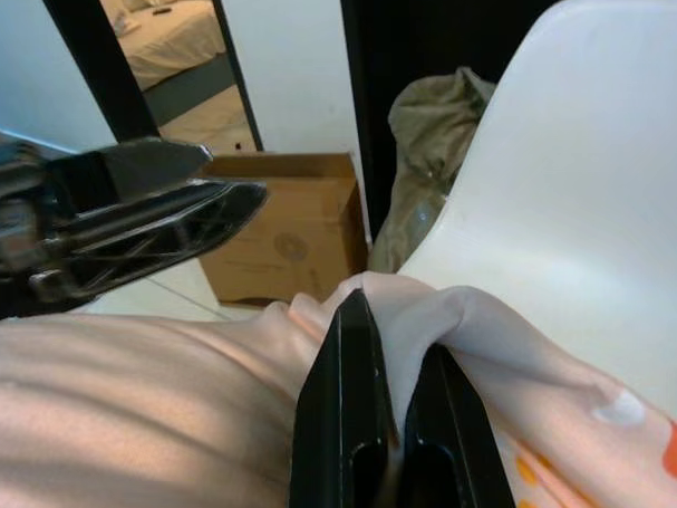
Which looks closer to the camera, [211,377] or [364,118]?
[211,377]

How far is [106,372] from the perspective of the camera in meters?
0.092

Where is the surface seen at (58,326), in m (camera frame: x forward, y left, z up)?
(0.108, 0.067, -0.017)

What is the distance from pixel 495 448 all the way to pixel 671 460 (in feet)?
0.168

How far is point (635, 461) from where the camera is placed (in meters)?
0.090

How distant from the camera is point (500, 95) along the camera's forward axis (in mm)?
639

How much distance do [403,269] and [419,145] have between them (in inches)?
9.68

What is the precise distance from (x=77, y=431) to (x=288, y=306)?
6.8cm

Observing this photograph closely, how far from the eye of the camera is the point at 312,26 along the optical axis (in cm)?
88.4

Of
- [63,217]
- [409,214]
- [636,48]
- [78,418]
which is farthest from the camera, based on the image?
[409,214]

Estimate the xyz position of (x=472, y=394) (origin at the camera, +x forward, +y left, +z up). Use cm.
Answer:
(7.4, -2.2, -2.3)

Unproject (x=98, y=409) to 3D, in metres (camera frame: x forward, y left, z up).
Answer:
(0.083, 0.044, -0.029)

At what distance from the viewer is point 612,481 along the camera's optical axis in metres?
0.089

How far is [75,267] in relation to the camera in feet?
0.459

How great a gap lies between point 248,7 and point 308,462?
39.50 inches

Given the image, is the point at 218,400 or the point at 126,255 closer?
the point at 218,400

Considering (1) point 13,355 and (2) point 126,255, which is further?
(2) point 126,255

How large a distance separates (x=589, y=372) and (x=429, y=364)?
0.042 m

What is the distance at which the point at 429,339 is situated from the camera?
0.263 ft

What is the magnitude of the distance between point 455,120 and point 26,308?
2.383ft

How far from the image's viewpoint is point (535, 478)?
9.3cm

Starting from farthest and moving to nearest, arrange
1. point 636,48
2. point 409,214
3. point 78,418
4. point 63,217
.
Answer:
point 409,214 → point 636,48 → point 63,217 → point 78,418

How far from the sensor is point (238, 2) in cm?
89.7
